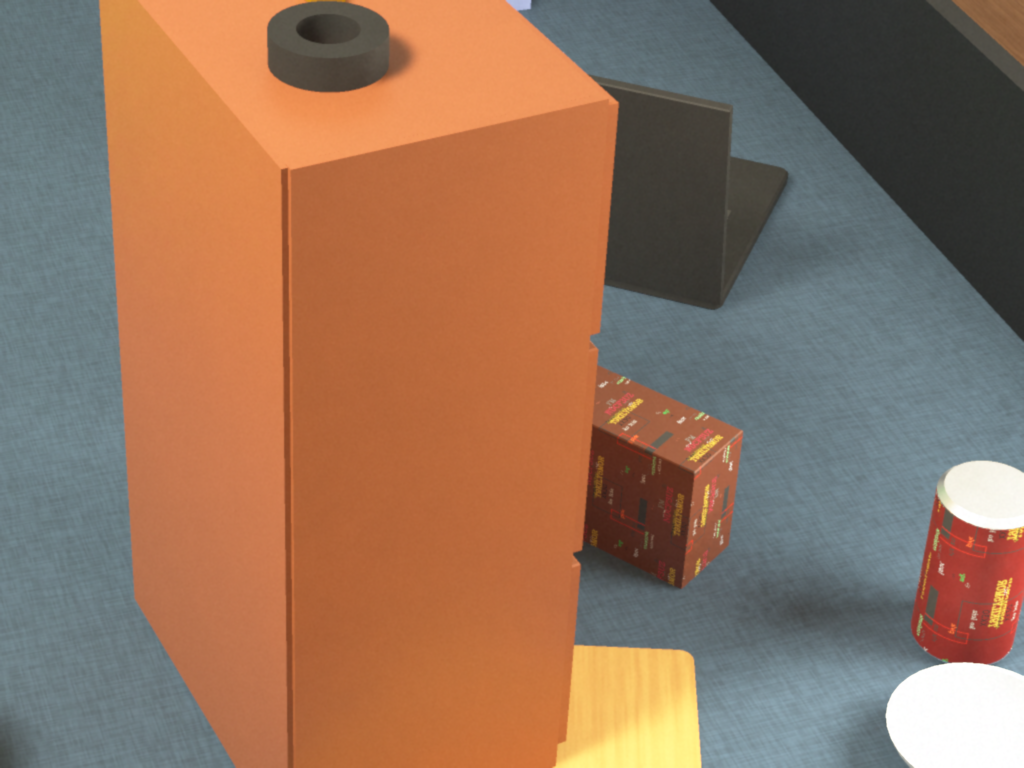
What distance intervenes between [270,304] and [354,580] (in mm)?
181

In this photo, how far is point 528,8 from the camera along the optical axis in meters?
2.256

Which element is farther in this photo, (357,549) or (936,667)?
(936,667)

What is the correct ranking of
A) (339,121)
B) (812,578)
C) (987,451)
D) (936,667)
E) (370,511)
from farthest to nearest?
(987,451), (812,578), (936,667), (370,511), (339,121)

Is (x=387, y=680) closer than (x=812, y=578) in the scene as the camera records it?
Yes

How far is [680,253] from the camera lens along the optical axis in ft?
5.993

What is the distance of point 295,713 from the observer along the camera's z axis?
51.79 inches

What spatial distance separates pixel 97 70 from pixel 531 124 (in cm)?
103.5

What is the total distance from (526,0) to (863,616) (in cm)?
87.1

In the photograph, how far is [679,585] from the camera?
158.9cm

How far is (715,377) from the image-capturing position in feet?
5.867

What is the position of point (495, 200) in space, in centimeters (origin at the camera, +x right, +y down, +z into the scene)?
(-0.8, -9.0, 118.4)

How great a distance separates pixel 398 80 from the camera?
3.902ft

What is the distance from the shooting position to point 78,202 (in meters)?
1.944

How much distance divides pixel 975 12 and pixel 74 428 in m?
2.485

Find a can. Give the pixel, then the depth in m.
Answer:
(972,565), 1.489 m

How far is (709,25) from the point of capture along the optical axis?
88.43 inches

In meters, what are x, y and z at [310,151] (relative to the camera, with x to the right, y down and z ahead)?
(-0.094, -0.109, 1.130)
